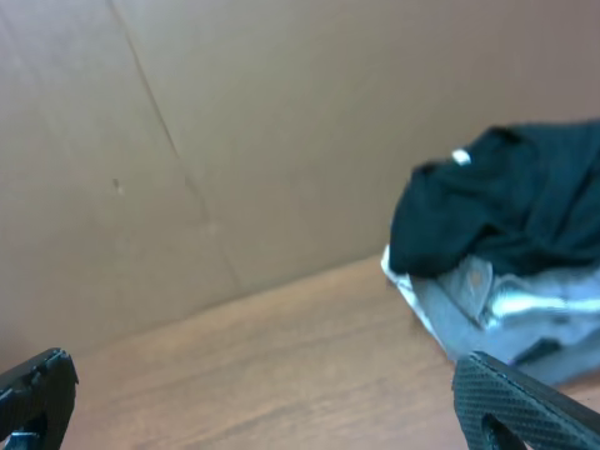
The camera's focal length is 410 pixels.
Question: Which way should I jog the tool to line it up with the grey garment at pixel (590, 311), left or right?
Answer: right

Question: Robot, how far forward along the gripper's pointing direction is the grey garment at pixel (590, 311) from your fingertips? A rough figure will do.
Answer: 196 mm

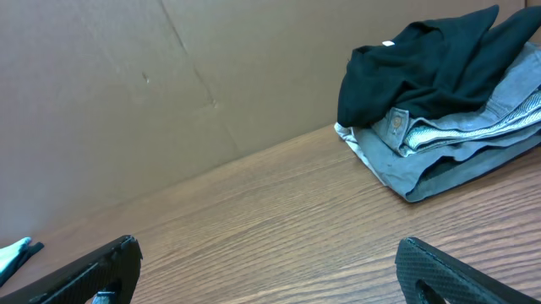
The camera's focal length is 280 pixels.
Question: Which way should I jog the tool to line it up with the grey garment at pixel (401, 130), left or right?
Answer: right

Question: Robot, how far forward along the gripper's pointing direction is the dark fabric at pixel (433, 75) from your fingertips? A rough figure will do.
Answer: 303 mm

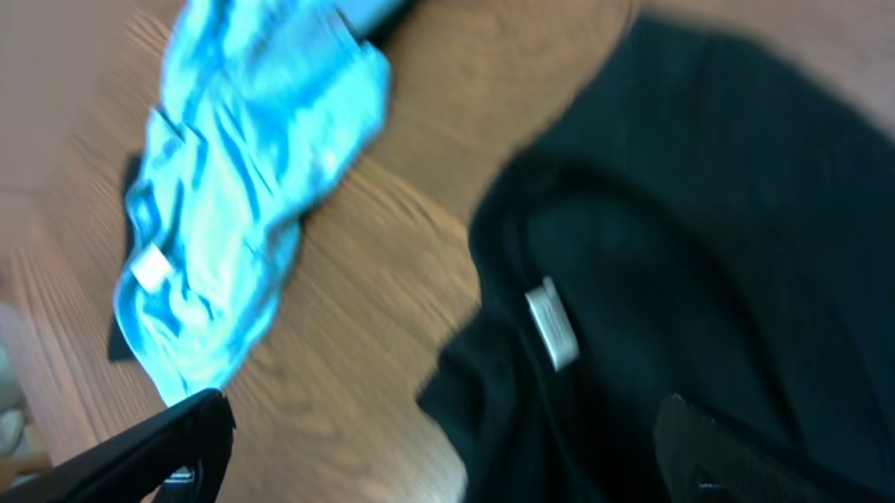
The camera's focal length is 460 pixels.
Question: Which way should I jog the tool to line it up with the light blue cloth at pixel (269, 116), left or right?
Answer: left

Question: Robot, how far forward along the gripper's pointing direction is the light blue cloth from your fingertips? A rough figure will do.
Answer: 286 mm

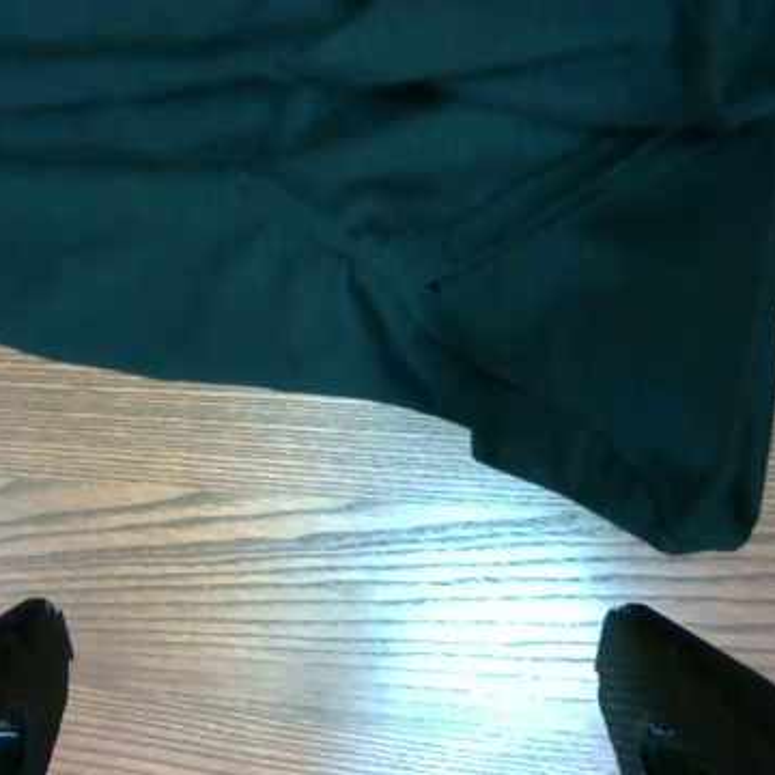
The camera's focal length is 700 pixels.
Question: Which way should I jog the tool to line it up with the dark fabric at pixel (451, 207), left or right?
Answer: right

Question: Robot, how far forward along the gripper's pointing direction is the dark fabric from your fingertips? A rough figure will do.
Answer: 182 mm

